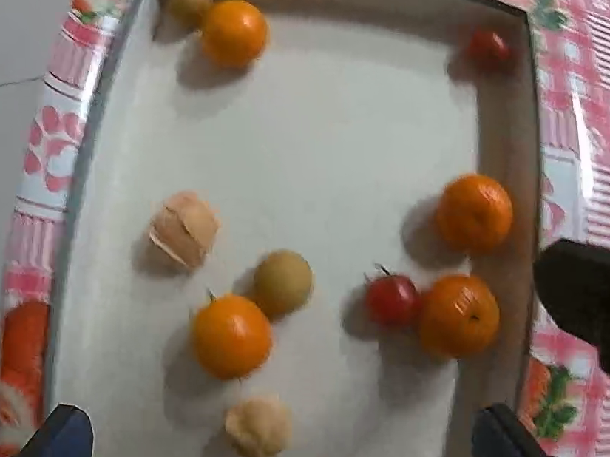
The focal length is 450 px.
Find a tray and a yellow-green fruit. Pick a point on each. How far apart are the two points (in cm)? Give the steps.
Tray: pixel (327, 150), depth ≈ 21.5 cm
Yellow-green fruit: pixel (282, 287), depth ≈ 18.8 cm
Gap in the image plane ≈ 7.0 cm
Depth gap = 21.5 - 18.8 = 2.7 cm
Distance = √(gap in the image plane² + depth gap²) = √(7.0² + 2.7²) = 7.5 cm
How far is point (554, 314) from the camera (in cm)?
7.5
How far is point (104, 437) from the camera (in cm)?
21.1
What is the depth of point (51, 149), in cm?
20.3
